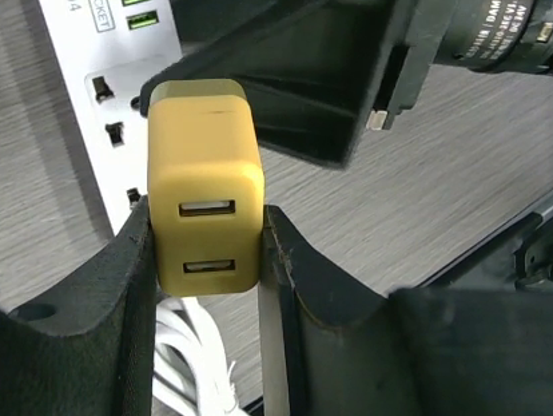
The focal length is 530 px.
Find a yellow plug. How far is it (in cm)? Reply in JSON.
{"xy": [206, 175], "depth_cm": 11.2}
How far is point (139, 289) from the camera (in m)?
0.093
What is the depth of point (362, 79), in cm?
17.5
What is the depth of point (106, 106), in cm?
21.5
